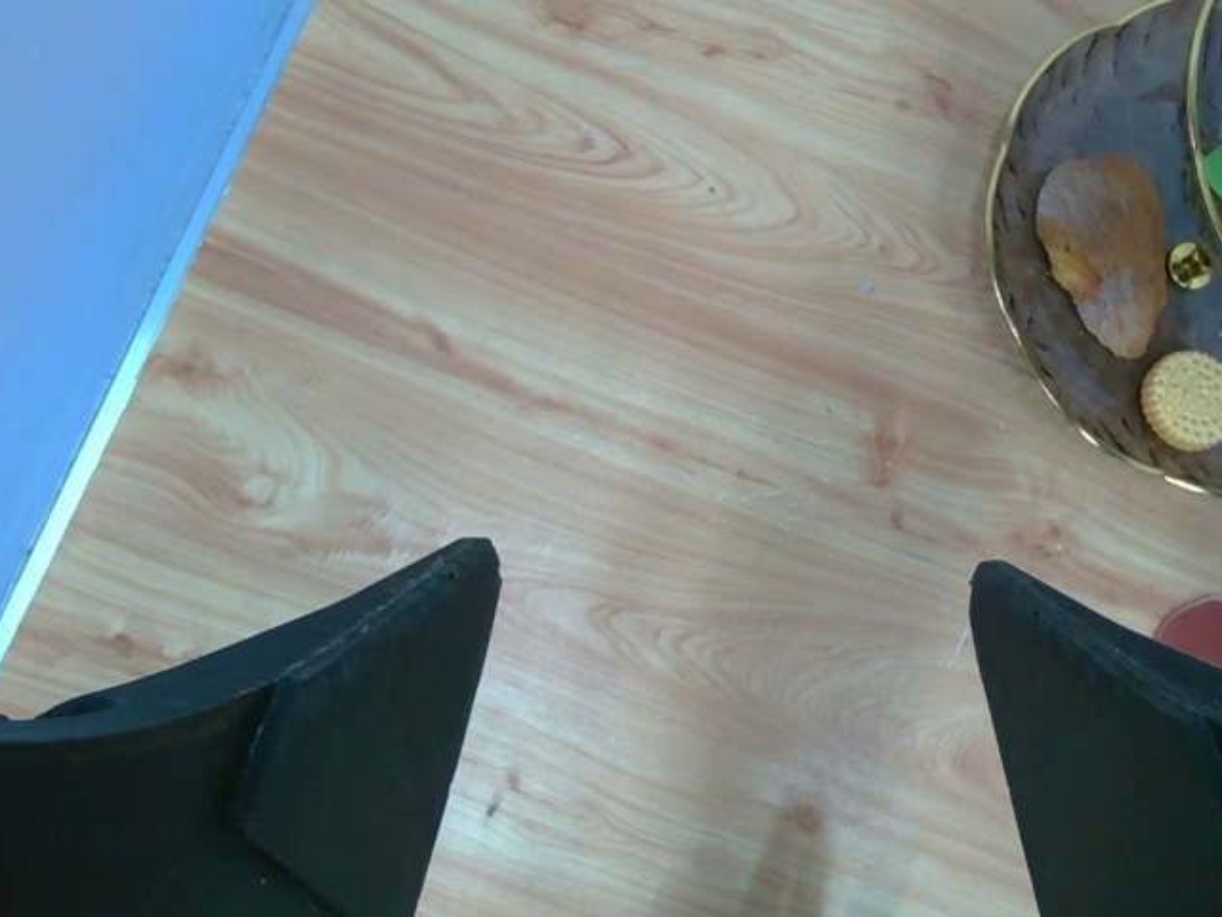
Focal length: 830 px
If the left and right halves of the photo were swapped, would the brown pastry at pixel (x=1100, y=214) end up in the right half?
No.

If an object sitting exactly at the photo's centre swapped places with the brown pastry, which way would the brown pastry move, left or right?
Left.

